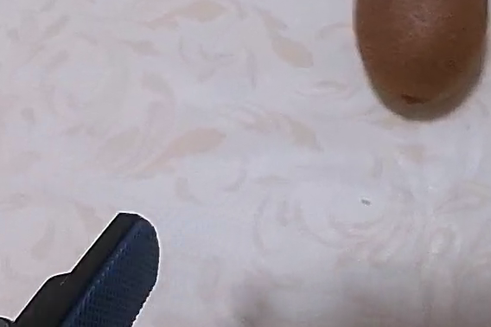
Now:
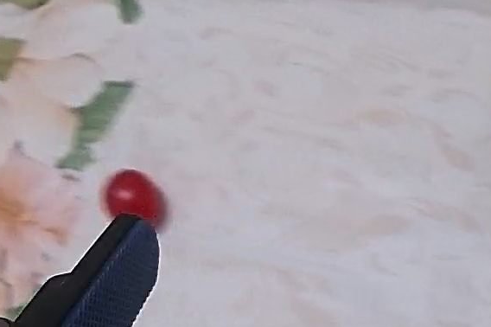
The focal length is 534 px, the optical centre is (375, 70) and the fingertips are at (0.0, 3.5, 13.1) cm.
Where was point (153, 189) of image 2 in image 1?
out of view
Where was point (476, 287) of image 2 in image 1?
[310, 221]
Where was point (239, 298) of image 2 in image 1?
[39, 236]
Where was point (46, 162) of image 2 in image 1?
out of view
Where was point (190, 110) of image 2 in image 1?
[8, 27]
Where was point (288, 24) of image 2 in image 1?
out of view
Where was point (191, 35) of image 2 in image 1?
out of view
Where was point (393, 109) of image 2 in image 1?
[219, 0]
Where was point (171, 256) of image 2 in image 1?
out of view
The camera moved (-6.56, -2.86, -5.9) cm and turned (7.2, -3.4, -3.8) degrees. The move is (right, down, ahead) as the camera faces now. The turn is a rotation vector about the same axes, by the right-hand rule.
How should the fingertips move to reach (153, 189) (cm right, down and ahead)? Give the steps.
In image 1: out of view, so can't triangulate
Estimated depth ≈ 25.2 cm
Right of the camera ≈ -11.4 cm
Down from the camera ≈ 6.1 cm
Offset = (right, down, depth) − fingertips = (-11.4, 6.1, 25.2) − (0.0, 3.5, 13.1) = (-11.4, 2.6, 12.1) cm
Would the fingertips close on that exact spot? no
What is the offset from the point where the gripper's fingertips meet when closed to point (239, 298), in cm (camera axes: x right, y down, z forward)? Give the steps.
In image 1: (39, 236)
Lens distortion: too large to triangulate
Estimated depth ≈ 23.8 cm
Right of the camera ≈ -6.7 cm
Down from the camera ≈ 11.1 cm
Offset = (right, down, depth) − fingertips = (-6.7, 11.1, 23.8) − (0.0, 3.5, 13.1) = (-6.7, 7.6, 10.7) cm
Would the fingertips close on that exact spot? no
